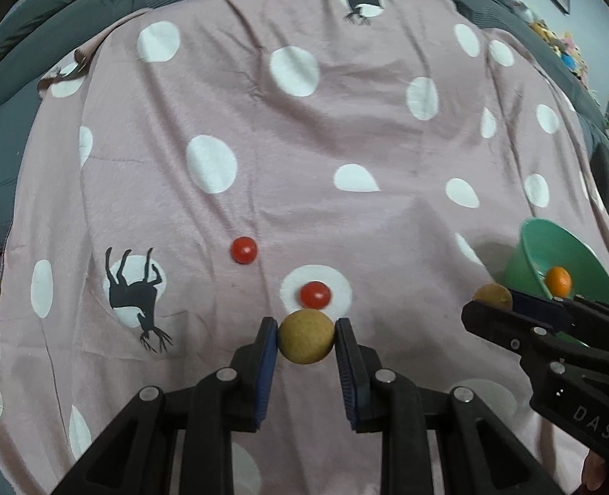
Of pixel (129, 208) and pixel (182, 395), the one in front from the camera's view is pixel (182, 395).
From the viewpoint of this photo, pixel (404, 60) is 28 cm away.
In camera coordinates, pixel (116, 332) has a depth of 18 cm.
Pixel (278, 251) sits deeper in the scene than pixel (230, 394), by 22 cm.
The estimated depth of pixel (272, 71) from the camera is 26 cm.
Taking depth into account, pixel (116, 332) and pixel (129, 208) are 12 cm apart.
